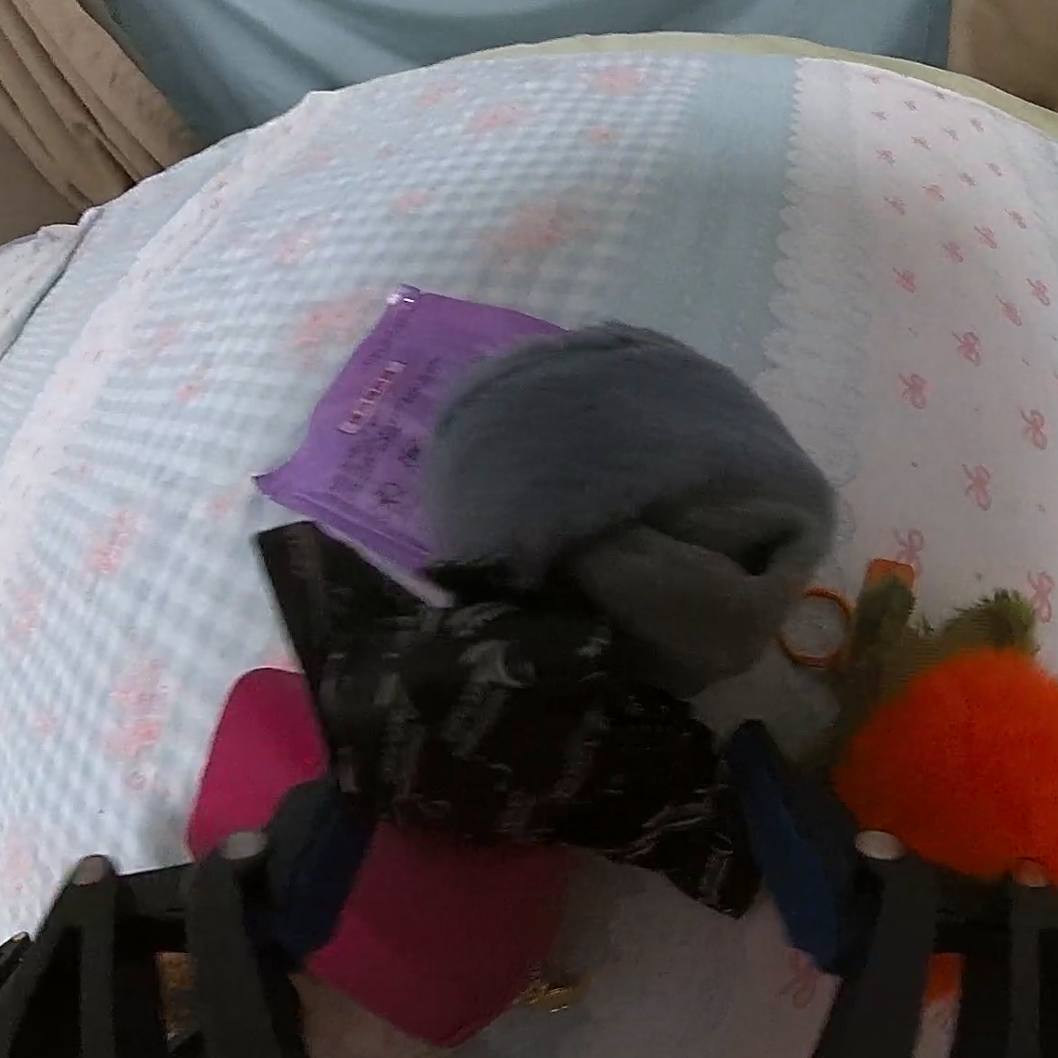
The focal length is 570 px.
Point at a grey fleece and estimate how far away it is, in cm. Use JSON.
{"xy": [608, 461], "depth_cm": 9.0}
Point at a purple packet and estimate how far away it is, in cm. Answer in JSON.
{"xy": [350, 478], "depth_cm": 18.2}
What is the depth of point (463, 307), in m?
0.202
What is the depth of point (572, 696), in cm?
8.4
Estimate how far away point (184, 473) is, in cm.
21.1
